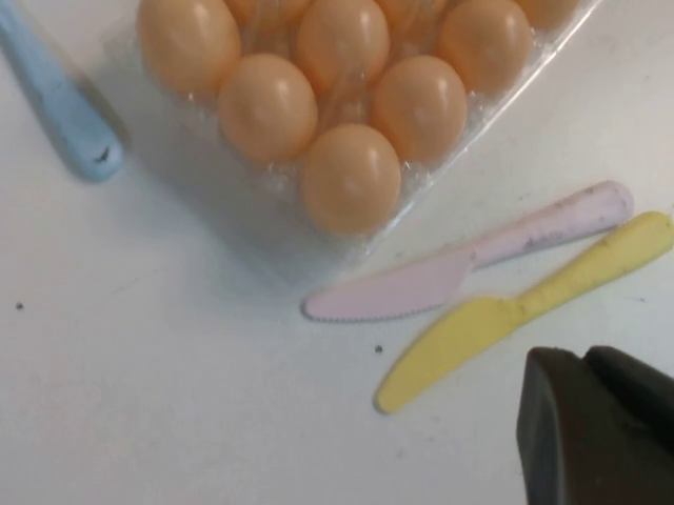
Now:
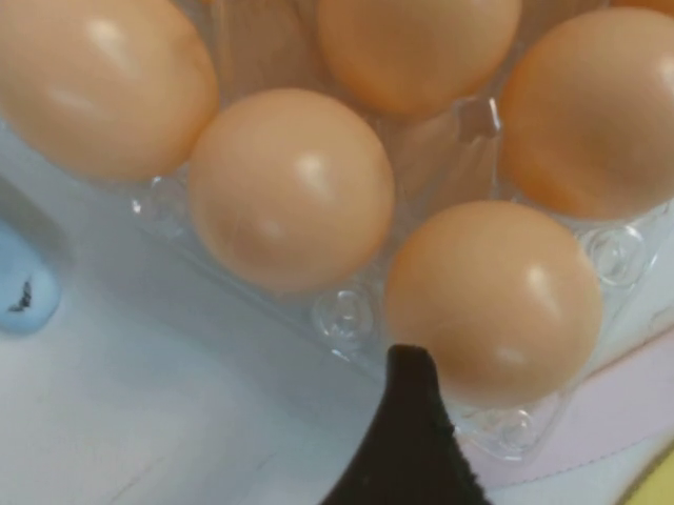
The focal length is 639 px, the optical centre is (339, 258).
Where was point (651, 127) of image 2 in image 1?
[429, 102]
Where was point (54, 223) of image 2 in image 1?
[126, 128]
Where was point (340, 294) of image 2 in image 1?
[281, 174]
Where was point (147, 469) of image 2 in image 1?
[145, 269]
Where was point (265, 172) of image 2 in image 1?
[261, 85]
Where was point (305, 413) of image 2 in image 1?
[245, 255]
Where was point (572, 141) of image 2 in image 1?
[398, 105]
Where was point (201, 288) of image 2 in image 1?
[201, 178]
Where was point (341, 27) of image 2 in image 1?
[307, 42]
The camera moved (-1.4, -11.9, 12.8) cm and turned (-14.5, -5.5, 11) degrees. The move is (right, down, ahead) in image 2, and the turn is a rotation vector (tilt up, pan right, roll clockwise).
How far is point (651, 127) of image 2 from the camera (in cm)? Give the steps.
In image 1: (429, 102)
Lens distortion: small
With the camera's turn undone = (429, 102) rotated by (14.5, 5.5, -11) degrees = (453, -112)
Shift in y = -112 - 127 = -239 px
Pixels from centre = -112 - 258 = -370 px
Depth = (focal length * move down - pixels from centre * move ahead) / shift = (639 * (-11.9) - (-370) * 12.8) / (-239) = (-7604.1 - (-4736)) / (-239) = -2868.1 / (-239) = 12.0 cm
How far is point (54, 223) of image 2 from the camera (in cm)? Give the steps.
In image 1: (126, 128)
Lens distortion: small
With the camera's turn undone = (126, 128) rotated by (14.5, 5.5, -11) degrees = (141, -4)
Shift in y = -4 - 223 = -227 px
Pixels from centre = -4 - 258 = -262 px
Depth = (focal length * move down - pixels from centre * move ahead) / shift = (639 * (-11.9) - (-262) * 12.8) / (-227) = (-7604.1 - (-3353.6)) / (-227) = -4250.5 / (-227) = 18.7 cm
